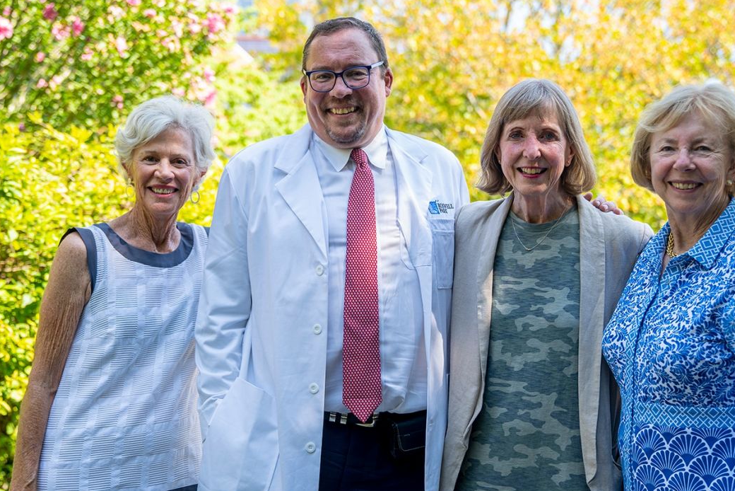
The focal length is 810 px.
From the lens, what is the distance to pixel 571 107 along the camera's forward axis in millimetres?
2885

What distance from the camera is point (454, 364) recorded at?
9.50 ft

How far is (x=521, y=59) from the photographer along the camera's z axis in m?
10.7

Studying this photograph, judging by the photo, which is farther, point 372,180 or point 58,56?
point 58,56

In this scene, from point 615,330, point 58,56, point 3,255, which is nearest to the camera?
point 615,330

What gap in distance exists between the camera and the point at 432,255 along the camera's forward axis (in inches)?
117

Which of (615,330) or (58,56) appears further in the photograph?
(58,56)

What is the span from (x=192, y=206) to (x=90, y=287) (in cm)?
204

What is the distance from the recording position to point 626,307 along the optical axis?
8.64 feet

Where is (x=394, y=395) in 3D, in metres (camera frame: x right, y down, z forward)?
(0.09, 0.52, 2.79)

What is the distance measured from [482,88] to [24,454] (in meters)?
9.25

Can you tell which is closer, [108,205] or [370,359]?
[370,359]

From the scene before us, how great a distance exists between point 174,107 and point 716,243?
2.10 meters

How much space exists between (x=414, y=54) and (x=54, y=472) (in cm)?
1028

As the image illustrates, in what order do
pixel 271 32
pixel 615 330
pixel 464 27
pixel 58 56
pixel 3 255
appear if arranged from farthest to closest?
pixel 271 32, pixel 464 27, pixel 58 56, pixel 3 255, pixel 615 330

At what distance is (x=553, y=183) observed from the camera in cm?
287

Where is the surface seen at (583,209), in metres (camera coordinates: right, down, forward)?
(0.78, -0.13, 2.90)

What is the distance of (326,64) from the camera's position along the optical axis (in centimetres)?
297

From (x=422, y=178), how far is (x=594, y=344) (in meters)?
0.93

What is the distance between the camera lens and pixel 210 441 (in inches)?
112

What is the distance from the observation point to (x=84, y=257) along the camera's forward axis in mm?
2991

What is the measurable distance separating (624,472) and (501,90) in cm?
883

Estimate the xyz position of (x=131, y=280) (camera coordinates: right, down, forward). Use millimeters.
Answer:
(-878, 131, 3031)
